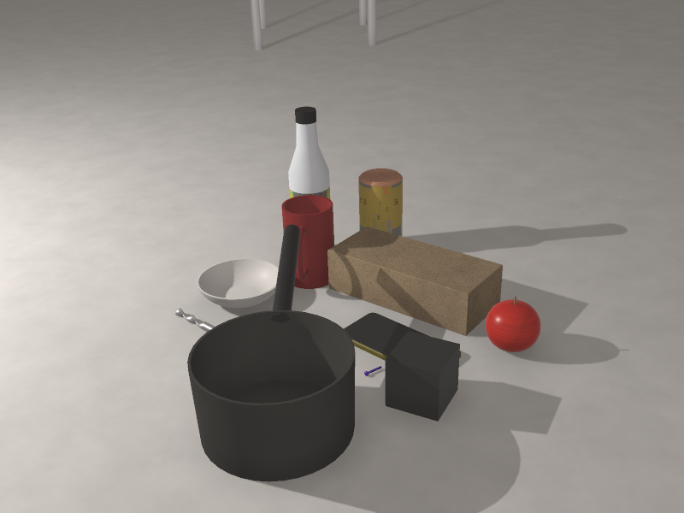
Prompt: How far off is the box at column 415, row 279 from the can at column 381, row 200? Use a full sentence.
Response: Going straight from the can at column 381, row 200 to the box at column 415, row 279 covers 7.3 in.

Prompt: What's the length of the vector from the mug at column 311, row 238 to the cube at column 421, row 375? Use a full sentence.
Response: The straight-line distance between the mug at column 311, row 238 and the cube at column 421, row 375 is 12.5 in.

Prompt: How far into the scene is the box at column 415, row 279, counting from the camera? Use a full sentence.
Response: The z-distance from the camera to the box at column 415, row 279 is 38.7 in.

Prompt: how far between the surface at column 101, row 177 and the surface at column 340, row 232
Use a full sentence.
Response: Measured in 3D, the distance from the surface at column 101, row 177 to the surface at column 340, row 232 is 21.9 in.

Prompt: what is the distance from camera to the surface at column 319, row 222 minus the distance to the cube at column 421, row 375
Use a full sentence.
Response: The depth of the surface at column 319, row 222 exceeds that of the cube at column 421, row 375 by 9.5 in.

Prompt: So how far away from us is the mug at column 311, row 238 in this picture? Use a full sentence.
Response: The range from the camera to the mug at column 311, row 238 is 41.5 in.

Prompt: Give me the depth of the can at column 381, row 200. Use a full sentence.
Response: Along the camera's viewing axis, the can at column 381, row 200 is 44.4 in out.

